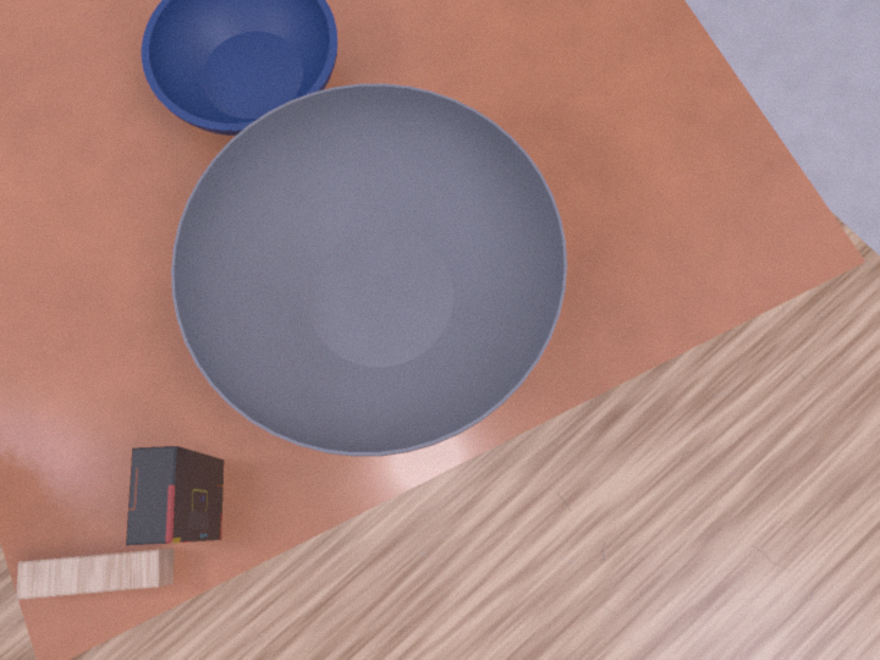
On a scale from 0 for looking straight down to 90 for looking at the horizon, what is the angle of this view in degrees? 15°.
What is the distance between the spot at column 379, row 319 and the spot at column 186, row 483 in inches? 4.6 inches.
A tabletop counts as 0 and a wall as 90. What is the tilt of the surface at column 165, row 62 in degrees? 58°.
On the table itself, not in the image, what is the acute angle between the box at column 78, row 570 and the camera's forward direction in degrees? 87°.
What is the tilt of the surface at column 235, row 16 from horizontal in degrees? 42°.
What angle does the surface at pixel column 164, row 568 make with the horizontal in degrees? 89°.
